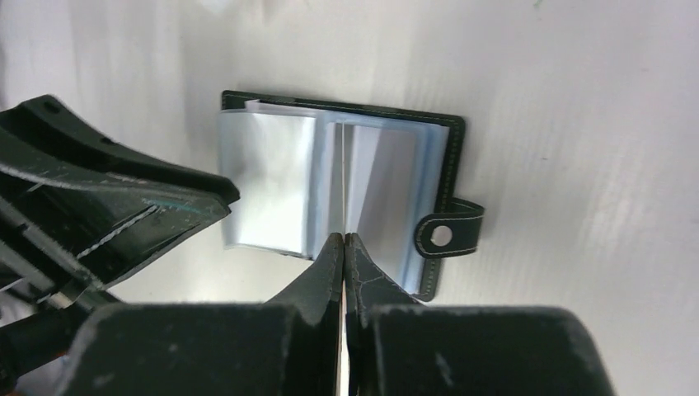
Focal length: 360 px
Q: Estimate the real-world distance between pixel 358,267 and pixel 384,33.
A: roughly 139 mm
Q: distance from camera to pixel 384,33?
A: roughly 188 mm
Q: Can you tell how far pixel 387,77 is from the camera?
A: roughly 192 mm
